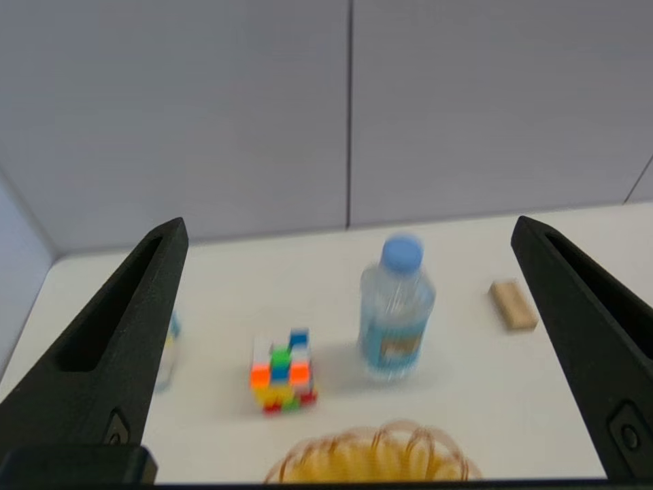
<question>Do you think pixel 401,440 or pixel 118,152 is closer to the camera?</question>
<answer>pixel 401,440</answer>
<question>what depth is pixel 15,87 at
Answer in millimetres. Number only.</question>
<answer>435</answer>
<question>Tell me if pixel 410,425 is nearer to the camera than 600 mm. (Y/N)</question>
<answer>Y.</answer>
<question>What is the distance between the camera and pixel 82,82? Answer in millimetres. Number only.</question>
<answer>438</answer>
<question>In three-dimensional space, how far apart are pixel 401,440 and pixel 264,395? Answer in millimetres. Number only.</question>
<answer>137</answer>
